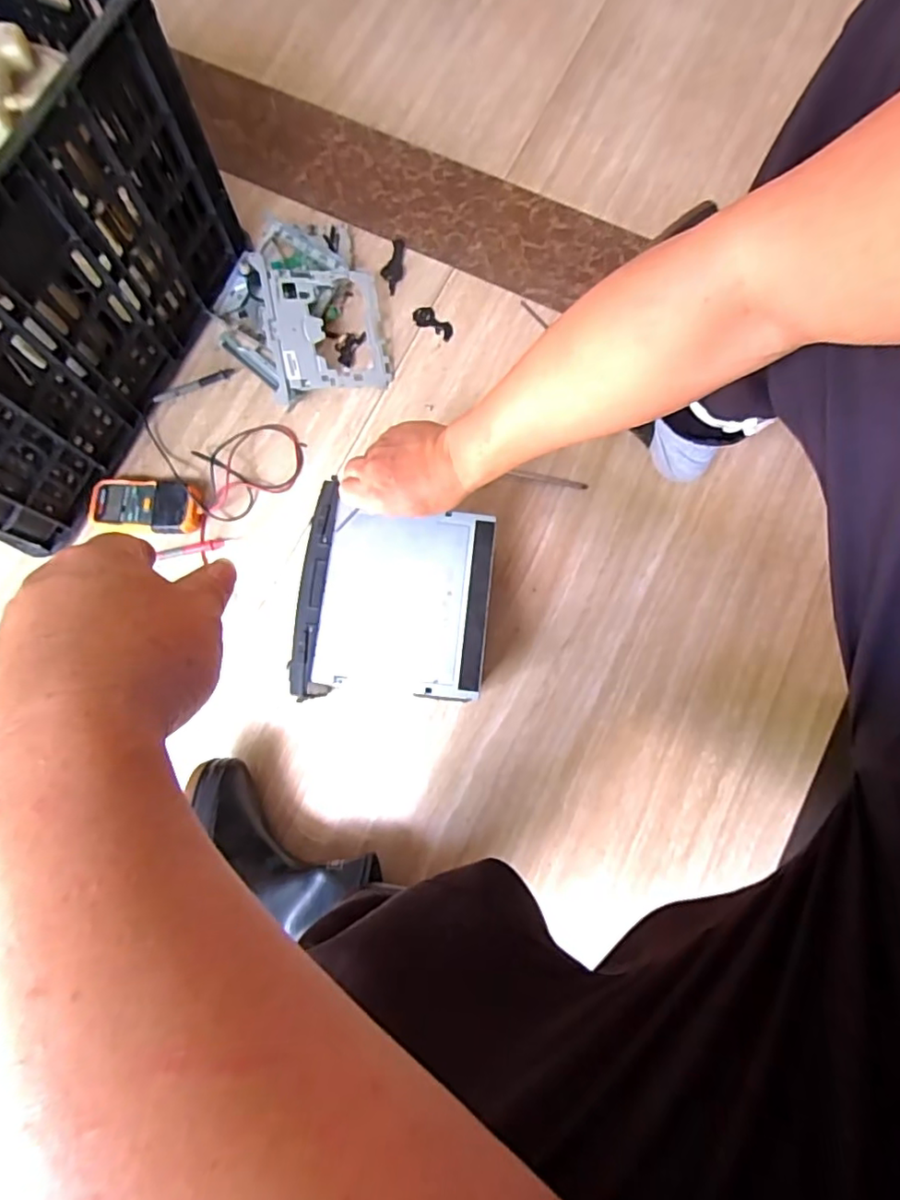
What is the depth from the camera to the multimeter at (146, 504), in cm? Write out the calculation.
Edges: (88, 508), (204, 508)
Actual span parallel to the image plane ≈ 13.2 cm
Apparent span = 204 − 88 = 116 px
Focal length ≈ 570 px
Depth = focal length × actual span ÷ apparent span = 570 × 13.2 ÷ 116 = 64.9 cm
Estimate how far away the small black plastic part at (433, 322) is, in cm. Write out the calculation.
Edges: (412, 312), (453, 334)
Actual span parallel to the image plane ≈ 5.8 cm
Apparent span = √((453 − 412)² + (334 − 312)²) = 47 px
Depth = focal length × actual span ÷ apparent span = 570 × 5.8 ÷ 47 = 70.3 cm
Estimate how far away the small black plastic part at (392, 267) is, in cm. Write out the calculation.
Edges: (399, 237), (391, 295)
Actual span parallel to the image plane ≈ 7.4 cm
Apparent span = √((399 − 391)² + (295 − 237)²) = 59 px
Depth = focal length × actual span ÷ apparent span = 570 × 7.4 ÷ 59 = 71.5 cm
